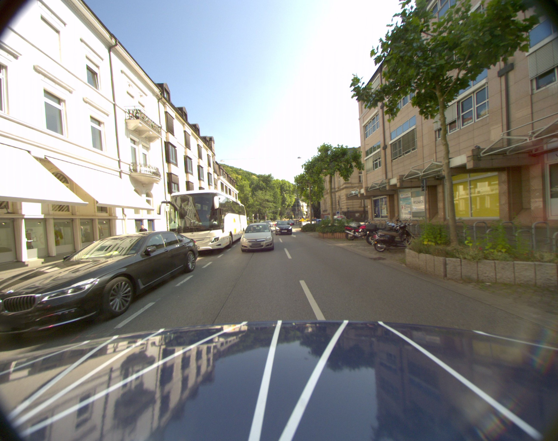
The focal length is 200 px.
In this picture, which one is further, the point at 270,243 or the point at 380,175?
the point at 380,175

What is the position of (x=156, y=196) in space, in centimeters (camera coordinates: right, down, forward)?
(-1142, -238, 1811)

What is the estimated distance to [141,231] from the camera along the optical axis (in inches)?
529

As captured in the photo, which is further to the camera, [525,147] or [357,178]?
[357,178]

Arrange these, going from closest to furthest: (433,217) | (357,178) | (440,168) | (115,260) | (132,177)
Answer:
(115,260) → (440,168) → (132,177) → (433,217) → (357,178)

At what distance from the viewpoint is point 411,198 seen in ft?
60.4

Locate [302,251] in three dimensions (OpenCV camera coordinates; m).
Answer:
(1.17, 1.50, 10.25)

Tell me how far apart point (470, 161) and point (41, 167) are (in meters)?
20.3

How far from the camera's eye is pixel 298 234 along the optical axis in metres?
20.8

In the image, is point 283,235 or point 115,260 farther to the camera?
point 283,235

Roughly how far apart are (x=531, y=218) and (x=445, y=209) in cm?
507

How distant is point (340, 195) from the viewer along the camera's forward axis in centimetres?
4063

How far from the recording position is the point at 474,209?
13.3 metres

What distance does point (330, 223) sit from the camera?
51.4ft

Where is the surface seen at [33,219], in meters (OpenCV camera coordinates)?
(-10.88, -0.13, 8.66)

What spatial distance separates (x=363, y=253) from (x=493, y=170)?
9100mm

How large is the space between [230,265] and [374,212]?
22870 mm

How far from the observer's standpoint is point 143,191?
1625cm

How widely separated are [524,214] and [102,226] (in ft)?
81.8

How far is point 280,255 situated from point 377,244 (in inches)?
167

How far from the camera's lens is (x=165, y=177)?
17365 mm

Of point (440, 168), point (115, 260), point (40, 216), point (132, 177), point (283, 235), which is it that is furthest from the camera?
point (283, 235)

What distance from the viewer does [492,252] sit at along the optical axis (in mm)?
4901
